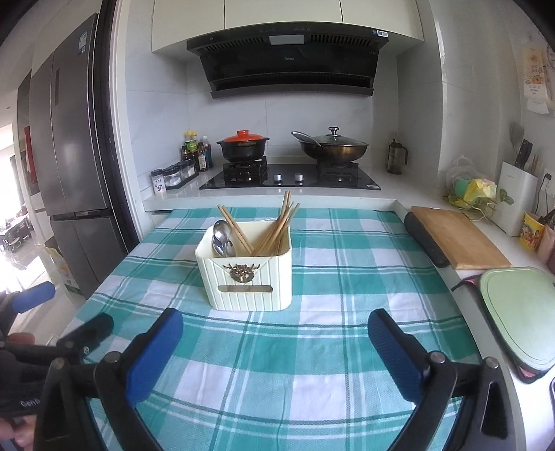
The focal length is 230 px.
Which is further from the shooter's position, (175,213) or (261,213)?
(175,213)

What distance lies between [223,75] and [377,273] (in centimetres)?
116.6

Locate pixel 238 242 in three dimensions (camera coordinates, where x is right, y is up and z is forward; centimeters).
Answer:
(-8.0, -3.4, 45.6)

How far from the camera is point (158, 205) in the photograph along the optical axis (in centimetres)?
87.5

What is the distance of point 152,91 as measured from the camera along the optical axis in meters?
0.827

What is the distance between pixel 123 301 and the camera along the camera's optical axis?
41.2cm

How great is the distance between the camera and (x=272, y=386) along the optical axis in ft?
0.864

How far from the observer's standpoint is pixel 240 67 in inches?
37.27

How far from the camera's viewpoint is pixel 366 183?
90.4cm

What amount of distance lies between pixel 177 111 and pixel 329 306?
126.2 cm

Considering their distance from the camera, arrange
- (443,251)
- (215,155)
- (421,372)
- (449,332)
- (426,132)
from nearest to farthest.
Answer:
(421,372) < (449,332) < (443,251) < (426,132) < (215,155)

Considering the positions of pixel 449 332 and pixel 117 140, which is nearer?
pixel 449 332

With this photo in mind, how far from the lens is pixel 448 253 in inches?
15.86

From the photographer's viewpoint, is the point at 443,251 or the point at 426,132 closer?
the point at 443,251

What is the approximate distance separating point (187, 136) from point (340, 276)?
118.0 cm

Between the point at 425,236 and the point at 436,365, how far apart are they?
1.864 ft

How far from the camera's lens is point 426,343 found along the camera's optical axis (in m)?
0.293

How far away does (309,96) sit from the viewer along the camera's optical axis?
3.710 ft

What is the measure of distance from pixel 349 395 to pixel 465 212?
2.503ft

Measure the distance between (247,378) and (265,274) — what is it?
0.561 feet

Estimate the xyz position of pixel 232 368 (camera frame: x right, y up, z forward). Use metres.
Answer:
(-0.069, -0.219, 0.292)

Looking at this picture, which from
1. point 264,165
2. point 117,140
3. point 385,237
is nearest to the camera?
point 385,237

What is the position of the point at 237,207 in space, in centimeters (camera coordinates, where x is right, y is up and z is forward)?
(-14.8, 6.8, 83.1)
